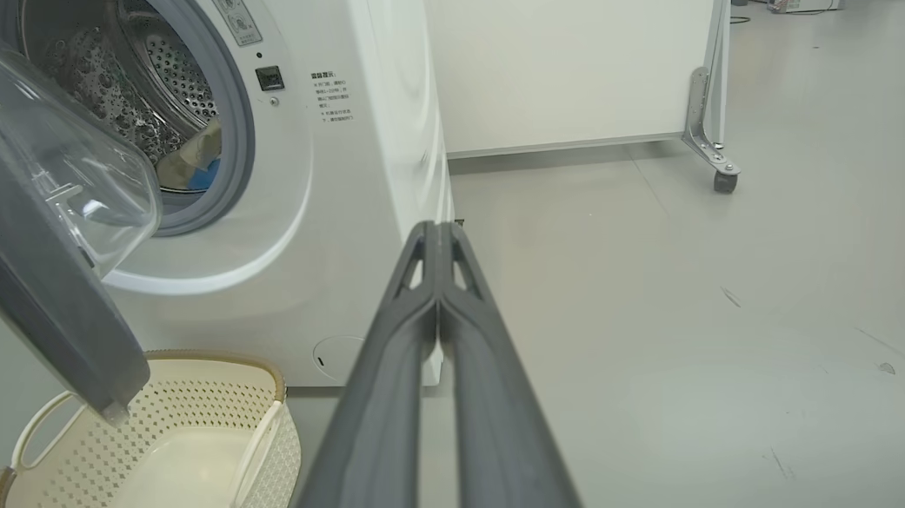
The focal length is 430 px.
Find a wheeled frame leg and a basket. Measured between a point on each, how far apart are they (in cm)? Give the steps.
Wheeled frame leg: at (728, 170), depth ≈ 88.6 cm
Basket: at (202, 452), depth ≈ 57.7 cm
Offset in the image plane ≈ 103.8 cm
Depth offset = 88.6 - 57.7 = 30.9 cm
Straight-line distance = √(offset in the image plane² + depth offset²) = √(103.8² + 30.9²) = 108.3 cm
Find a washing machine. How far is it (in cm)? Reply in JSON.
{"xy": [209, 5], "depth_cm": 36.0}
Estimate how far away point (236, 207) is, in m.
0.476
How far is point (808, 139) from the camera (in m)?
1.073
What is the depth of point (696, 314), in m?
0.667
